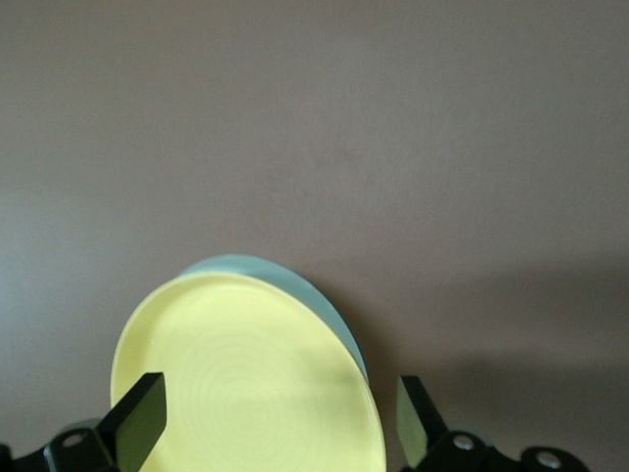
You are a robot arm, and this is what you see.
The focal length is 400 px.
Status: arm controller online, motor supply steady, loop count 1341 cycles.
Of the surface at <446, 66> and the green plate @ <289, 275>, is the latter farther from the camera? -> Yep.
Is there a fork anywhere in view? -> No, there is no fork in view.
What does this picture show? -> Two overlapping round plates lie on a plain surface, with the dark fingers of a gripper at the bottom edge.
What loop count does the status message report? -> The reported loop count is 1341 cycles.
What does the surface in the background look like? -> It is a plain, smooth, greyish-brown surface.
